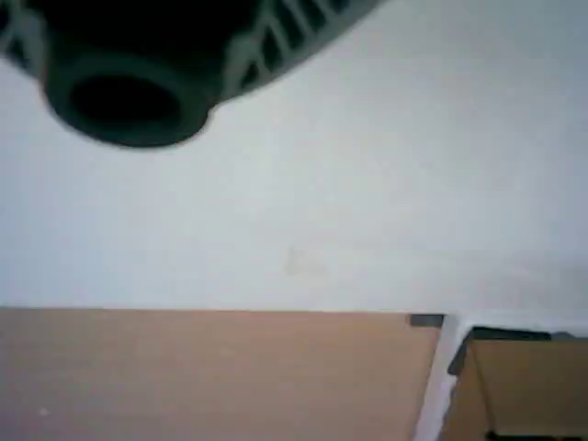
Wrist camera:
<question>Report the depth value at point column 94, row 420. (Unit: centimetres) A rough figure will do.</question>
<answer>The depth is 23 cm.</answer>
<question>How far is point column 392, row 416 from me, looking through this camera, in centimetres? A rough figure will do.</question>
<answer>That's 24 cm.</answer>
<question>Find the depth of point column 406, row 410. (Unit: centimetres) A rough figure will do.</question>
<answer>Somewhere near 24 cm.</answer>
